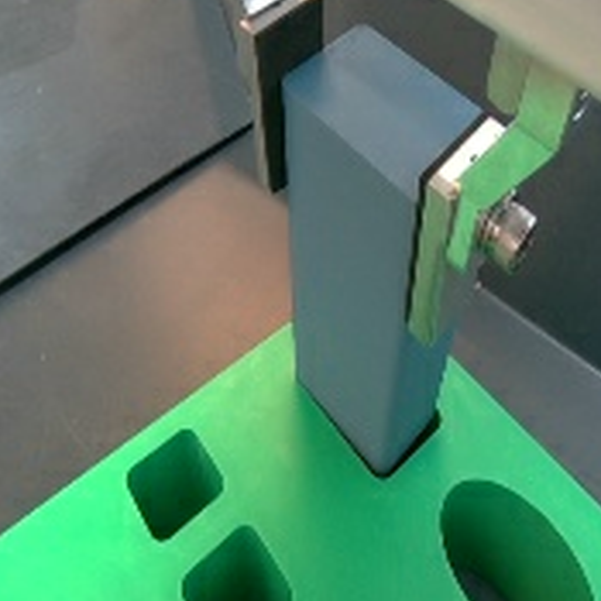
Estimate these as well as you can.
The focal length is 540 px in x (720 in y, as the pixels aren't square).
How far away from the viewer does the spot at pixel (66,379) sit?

About 28.1 cm

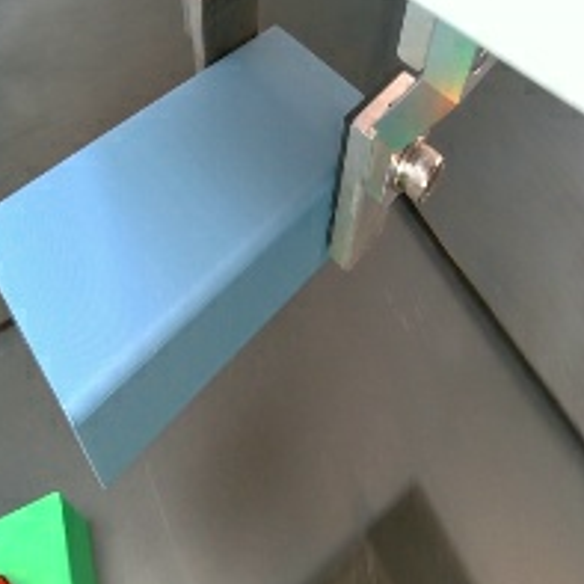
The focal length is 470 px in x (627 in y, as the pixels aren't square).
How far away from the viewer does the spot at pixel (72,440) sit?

About 29.2 cm

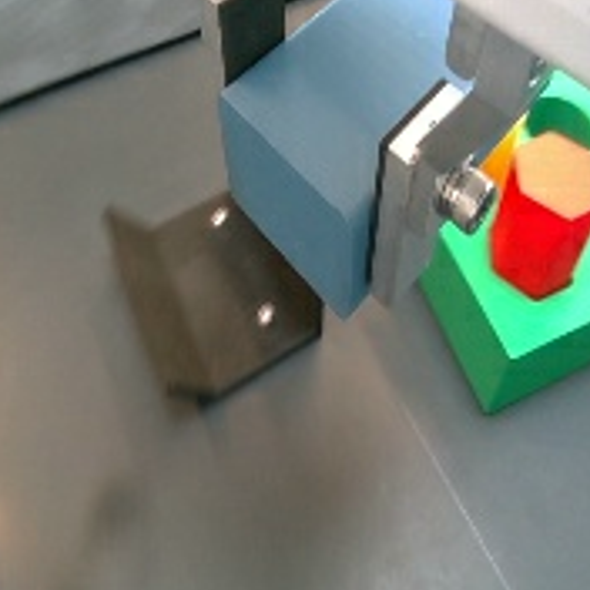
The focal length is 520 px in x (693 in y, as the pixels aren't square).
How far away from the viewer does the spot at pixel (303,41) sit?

About 14.0 cm

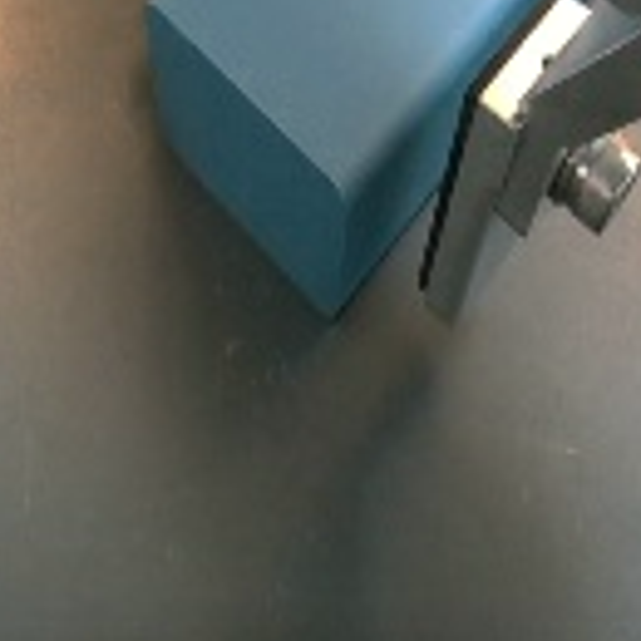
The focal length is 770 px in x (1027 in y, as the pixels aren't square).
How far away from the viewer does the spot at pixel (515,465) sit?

About 14.1 cm

